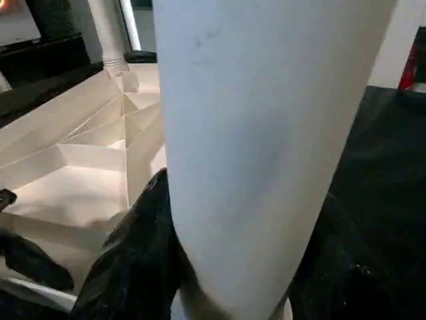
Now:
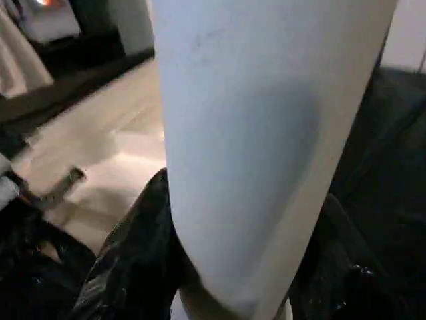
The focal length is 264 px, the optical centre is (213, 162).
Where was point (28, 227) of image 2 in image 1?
out of view
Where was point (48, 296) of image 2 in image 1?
out of view
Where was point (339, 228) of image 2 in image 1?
on the gripper
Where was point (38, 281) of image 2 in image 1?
out of view
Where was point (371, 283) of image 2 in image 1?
on the gripper
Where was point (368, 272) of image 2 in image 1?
on the gripper
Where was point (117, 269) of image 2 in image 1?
on the gripper
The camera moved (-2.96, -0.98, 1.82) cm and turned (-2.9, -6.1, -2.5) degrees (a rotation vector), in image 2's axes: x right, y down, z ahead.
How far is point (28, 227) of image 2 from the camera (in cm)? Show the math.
In image 1: out of view, so can't triangulate
Depth: about 19.9 cm
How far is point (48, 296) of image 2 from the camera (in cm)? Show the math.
In image 1: out of view, so can't triangulate
Depth: about 20.3 cm
